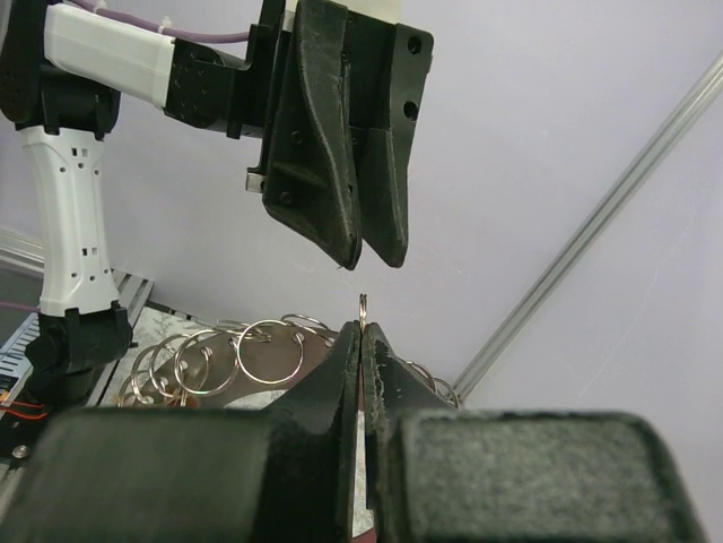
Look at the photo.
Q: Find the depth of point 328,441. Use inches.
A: about 1.7 in
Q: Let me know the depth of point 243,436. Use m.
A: about 0.033 m
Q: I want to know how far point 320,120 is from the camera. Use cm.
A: about 18.7 cm
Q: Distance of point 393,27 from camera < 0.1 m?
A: no
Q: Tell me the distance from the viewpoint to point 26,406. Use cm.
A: about 50.8 cm
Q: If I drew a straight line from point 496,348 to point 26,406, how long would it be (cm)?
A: about 85.6 cm
